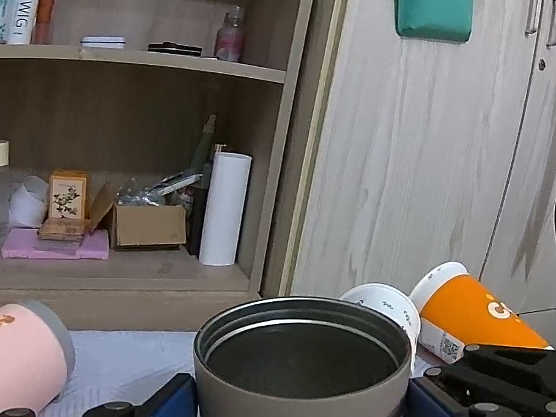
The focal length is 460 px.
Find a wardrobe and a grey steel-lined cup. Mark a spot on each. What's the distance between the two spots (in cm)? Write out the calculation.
Wardrobe: pixel (443, 143), depth: about 64.6 cm
Grey steel-lined cup: pixel (300, 381), depth: about 17.1 cm
Gap in the image plane: about 32.6 cm
Depth gap = 64.6 - 17.1 = 47.5 cm
Distance = sqrt(gap in the image plane^2 + depth gap^2) = sqrt(32.6^2 + 47.5^2) = 57.6 cm
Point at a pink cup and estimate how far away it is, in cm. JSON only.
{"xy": [15, 359], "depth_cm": 19.7}
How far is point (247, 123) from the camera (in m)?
0.701
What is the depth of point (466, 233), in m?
0.739
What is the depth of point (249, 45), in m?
0.721
